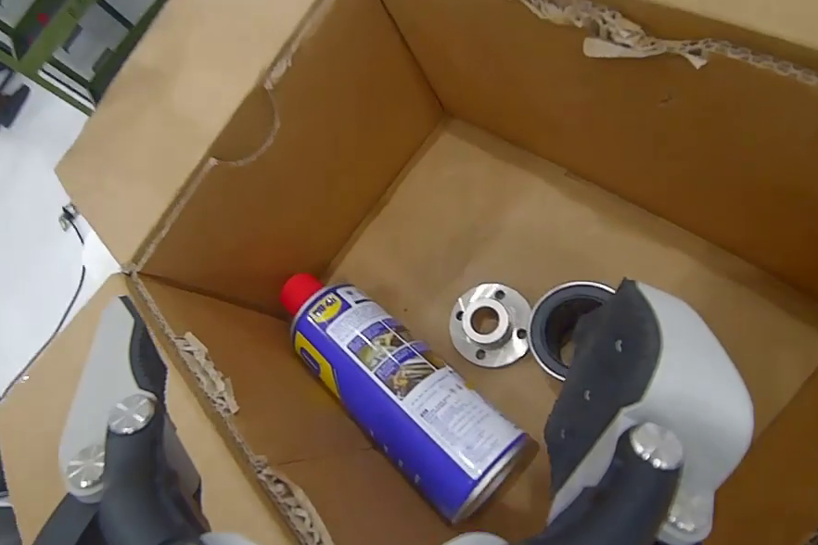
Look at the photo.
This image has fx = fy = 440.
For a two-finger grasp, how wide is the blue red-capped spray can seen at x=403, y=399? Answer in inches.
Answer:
Approximately 2.4 in
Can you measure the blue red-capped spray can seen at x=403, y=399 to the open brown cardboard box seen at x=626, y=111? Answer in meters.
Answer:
Approximately 0.185 m
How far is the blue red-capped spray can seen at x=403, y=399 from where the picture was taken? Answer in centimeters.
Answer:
Approximately 25.0 cm
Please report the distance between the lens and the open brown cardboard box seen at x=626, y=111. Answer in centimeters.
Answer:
Approximately 20.0 cm
